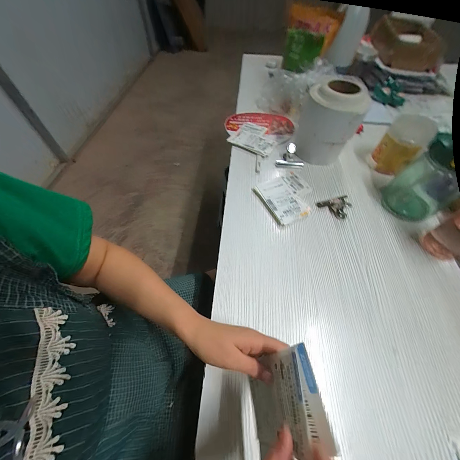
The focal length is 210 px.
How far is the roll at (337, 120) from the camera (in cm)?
56.1
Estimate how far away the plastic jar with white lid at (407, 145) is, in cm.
55.1
